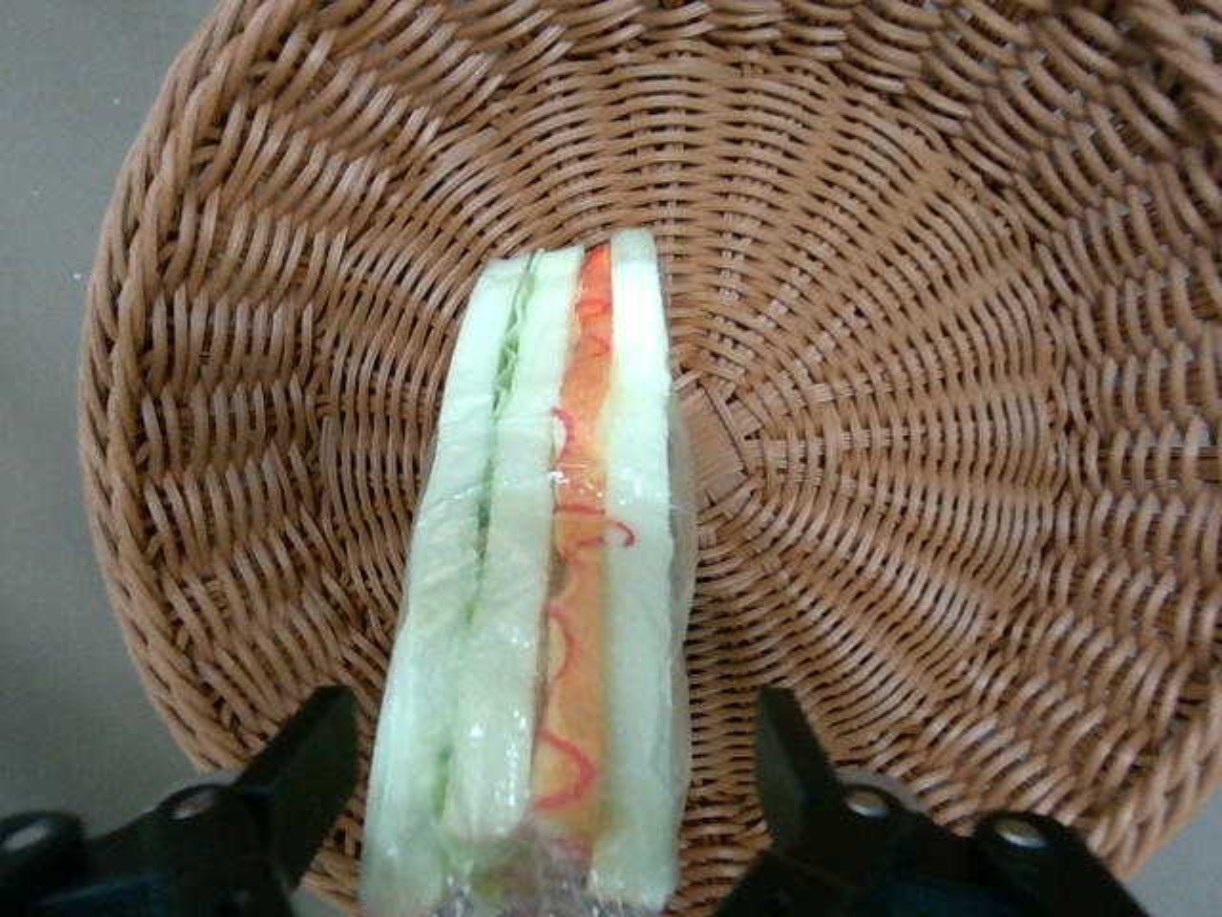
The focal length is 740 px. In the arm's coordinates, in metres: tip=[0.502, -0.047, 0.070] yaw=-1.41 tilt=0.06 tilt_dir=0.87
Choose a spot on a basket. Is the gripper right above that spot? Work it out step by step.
Basket: pixel (915, 383)
Spot straight below the gripper: (561, 705)
Gap right in the image ≈ 0.094 m
Gap up in the image ≈ 0.070 m
Image right, in the arm's axes = (cos(yaw), sin(yaw)) = (cos(-1.41), sin(-1.41)) = (0.160, -0.987)
Image up, in the arm's axes = (-sin(yaw), cos(yaw)) = (0.987, 0.160)
Move = gap right · image right + gap up · image up = 0.094 · (0.160, -0.987) + 0.070 · (0.987, 0.160) = (0.084, -0.082) m
Target = tip + move = (0.502, -0.047) + (0.084, -0.082) = (0.586, -0.129) m
Distance to move = √(0.084² + (-0.082)²) = 0.117 m
Lined up (within 0.02 m)? 0.117 ≥ 0.02, so no
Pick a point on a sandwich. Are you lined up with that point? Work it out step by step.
Sandwich: pixel (552, 648)
Spot straight below the gripper: (561, 705)
Gap right in the image ≈ 0.003 m
Gap up in the image ≈ 0.027 m
Image right, in the arm's axes = (cos(yaw), sin(yaw)) = (cos(-1.41), sin(-1.41)) = (0.160, -0.987)
Image up, in the arm's axes = (-sin(yaw), cos(yaw)) = (0.987, 0.160)
Move = gap right · image right + gap up · image up = 0.003 · (0.160, -0.987) + 0.027 · (0.987, 0.160) = (0.027, 0.001) m
Target = tip + move = (0.502, -0.047) + (0.027, 0.001) = (0.529, -0.046) m
Distance to move = √(0.027² + 0.001²) = 0.027 m
Lined up (within 0.02 m)? 0.027 ≥ 0.02, so no
